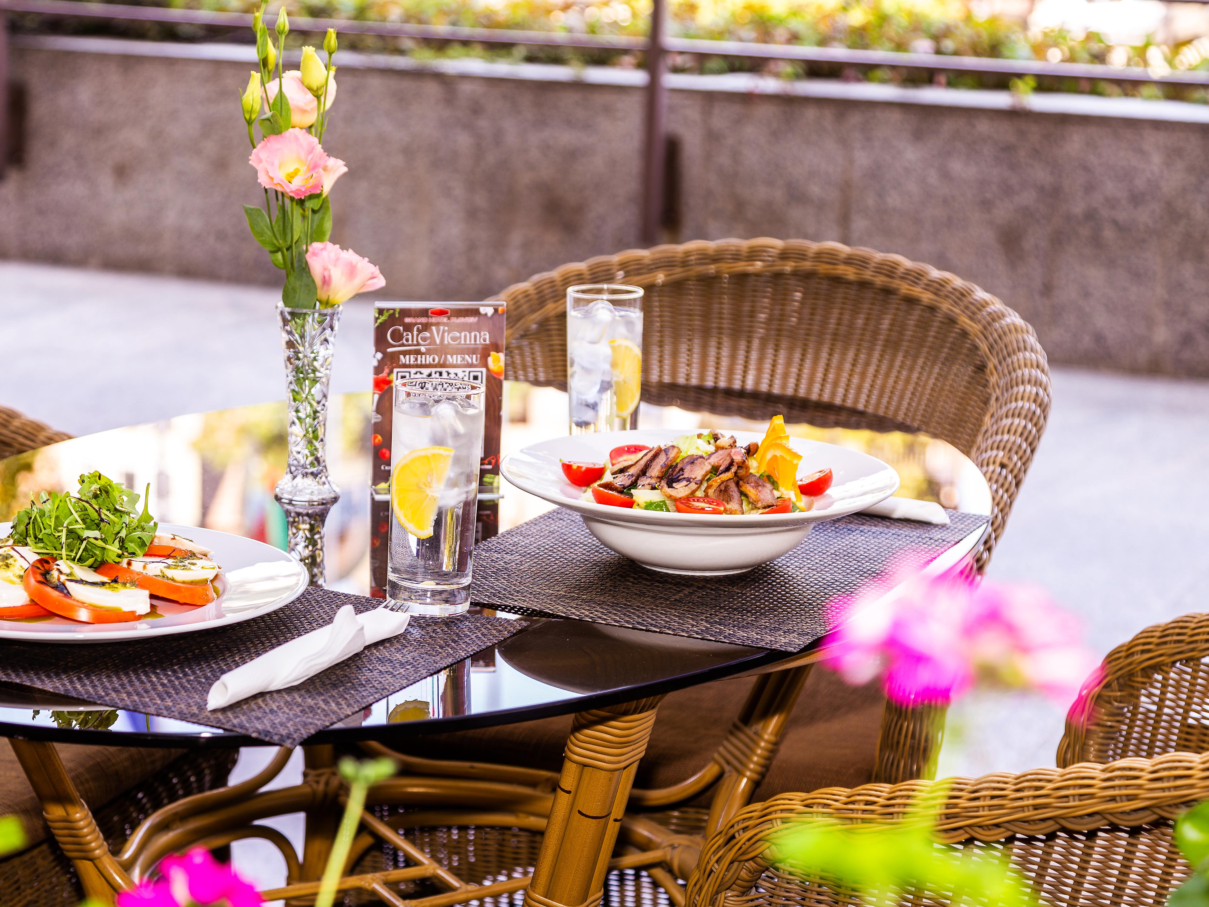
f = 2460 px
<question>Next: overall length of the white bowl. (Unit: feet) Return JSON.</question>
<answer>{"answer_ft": 0.8}</answer>
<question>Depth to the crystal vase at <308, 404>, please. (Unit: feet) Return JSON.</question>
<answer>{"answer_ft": 5.8}</answer>
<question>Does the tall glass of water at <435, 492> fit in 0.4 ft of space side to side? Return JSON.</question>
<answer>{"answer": true}</answer>
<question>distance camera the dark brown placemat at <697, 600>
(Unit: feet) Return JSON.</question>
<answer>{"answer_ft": 5.2}</answer>
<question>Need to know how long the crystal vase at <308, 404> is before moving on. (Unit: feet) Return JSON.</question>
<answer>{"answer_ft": 0.5}</answer>
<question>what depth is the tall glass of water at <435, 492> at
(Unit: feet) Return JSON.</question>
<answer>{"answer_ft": 4.9}</answer>
